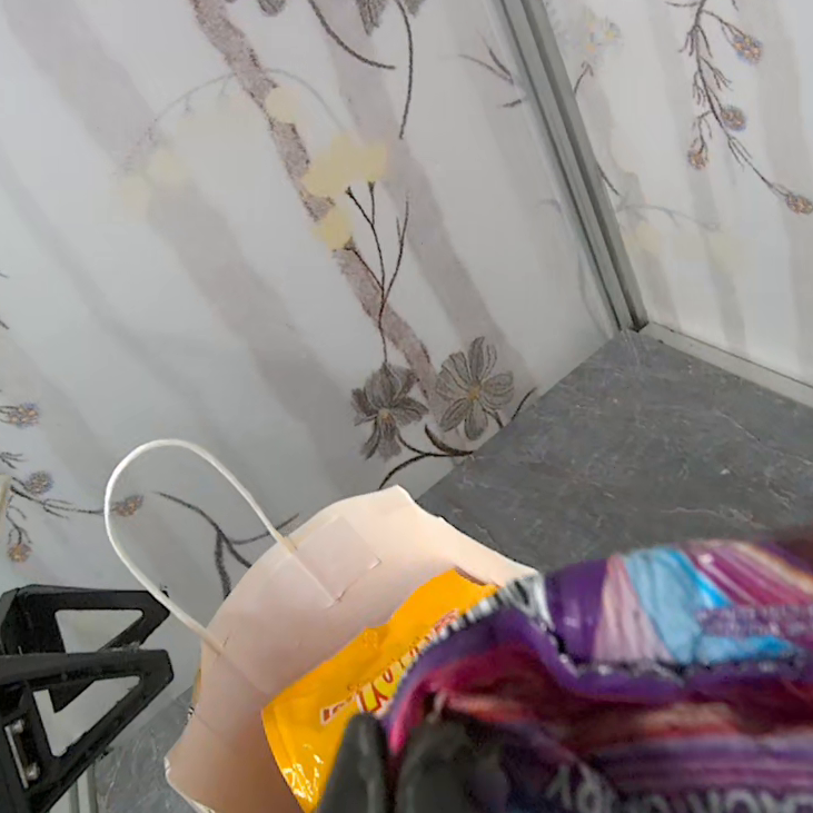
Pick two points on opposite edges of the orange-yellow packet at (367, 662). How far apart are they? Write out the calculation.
Real size ≈ 13.5 cm
Endpoints: (281, 770), (440, 574)
Apparent size = √((440 − 281)² + (770 − 574)²) = 252 px
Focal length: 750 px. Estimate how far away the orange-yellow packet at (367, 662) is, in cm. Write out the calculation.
Depth = focal length × real size / apparent size = 750 × 13.5 / 252 = 40.2 cm
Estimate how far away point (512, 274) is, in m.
0.839
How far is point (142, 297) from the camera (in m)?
0.681
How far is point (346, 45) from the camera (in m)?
0.696
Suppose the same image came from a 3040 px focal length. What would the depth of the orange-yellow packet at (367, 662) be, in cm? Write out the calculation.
Depth = focal length × real size / apparent size = 3040 × 13.5 / 252 = 162.9 cm
